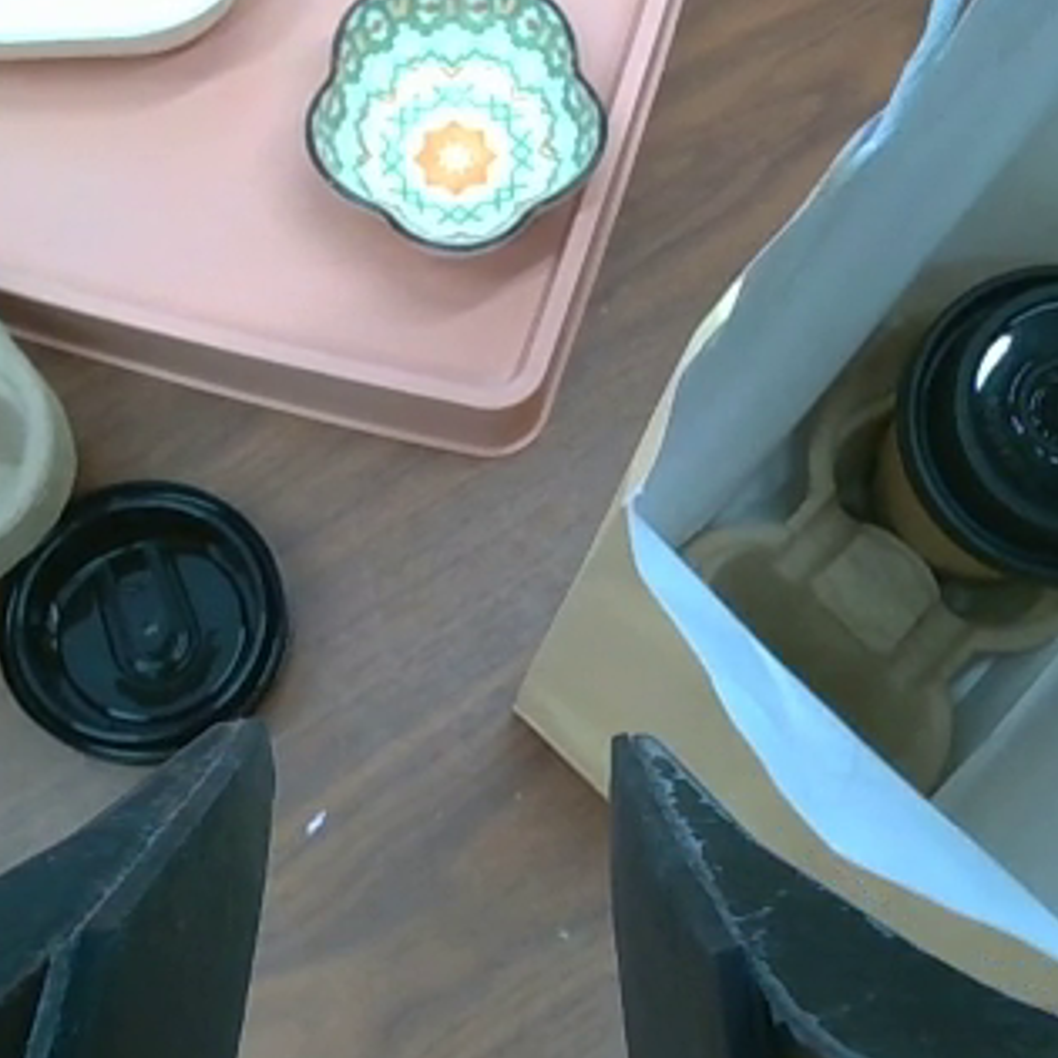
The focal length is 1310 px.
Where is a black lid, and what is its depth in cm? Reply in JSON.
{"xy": [139, 633], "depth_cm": 42.4}
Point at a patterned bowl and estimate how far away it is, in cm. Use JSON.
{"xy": [455, 119], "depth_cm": 46.6}
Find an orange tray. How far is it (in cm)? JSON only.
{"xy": [132, 209], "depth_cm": 46.1}
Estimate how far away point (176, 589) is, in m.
0.429
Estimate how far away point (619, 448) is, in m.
0.468
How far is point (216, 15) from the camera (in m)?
0.454
